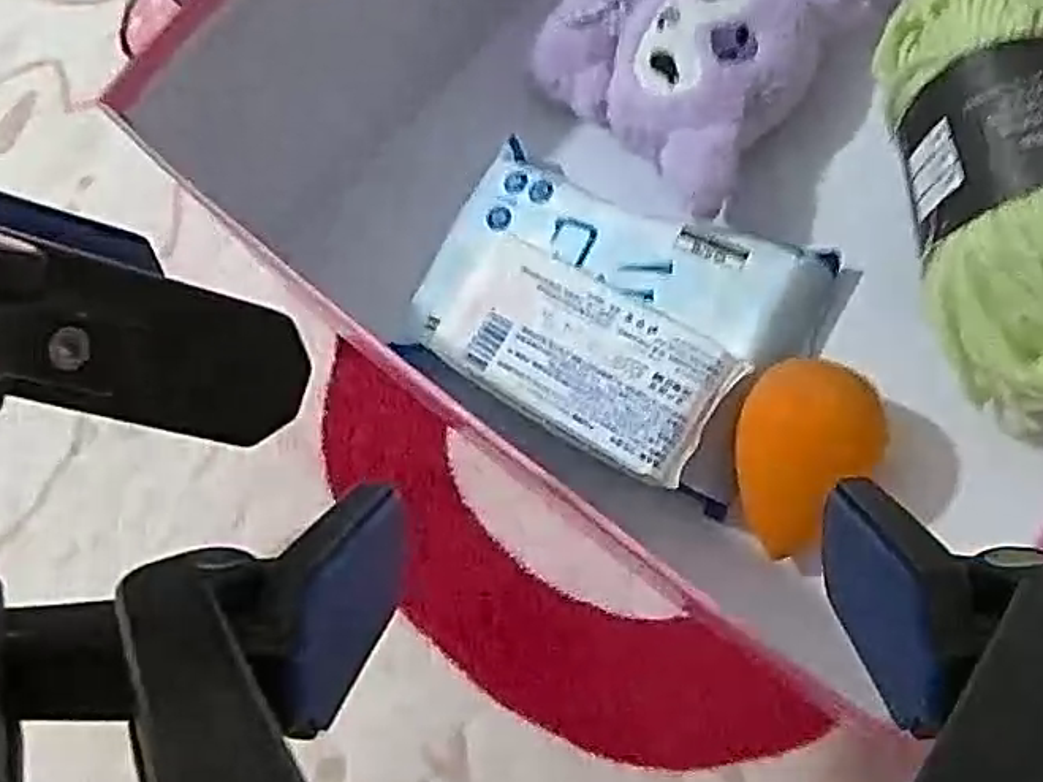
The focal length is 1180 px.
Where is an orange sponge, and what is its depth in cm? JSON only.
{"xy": [803, 437], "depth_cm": 29.9}
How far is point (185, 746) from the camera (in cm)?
6.5
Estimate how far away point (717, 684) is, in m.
0.303
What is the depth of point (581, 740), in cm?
30.0
